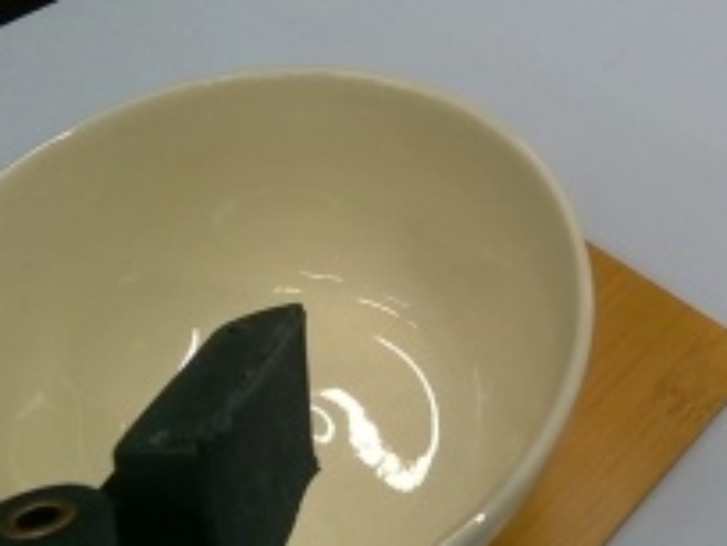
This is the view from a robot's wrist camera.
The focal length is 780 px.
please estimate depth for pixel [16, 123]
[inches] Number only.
12.3
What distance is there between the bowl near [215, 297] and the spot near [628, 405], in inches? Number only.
4.2
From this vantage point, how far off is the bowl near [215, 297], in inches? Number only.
8.1
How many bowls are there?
Just one.
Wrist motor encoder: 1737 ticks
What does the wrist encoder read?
1737 ticks.
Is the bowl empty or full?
The bowl looks empty, with no food or liquid in it.
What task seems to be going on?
The gripper seems to be reaching into or over a cream bowl, perhaps to pick it up or place something in it.
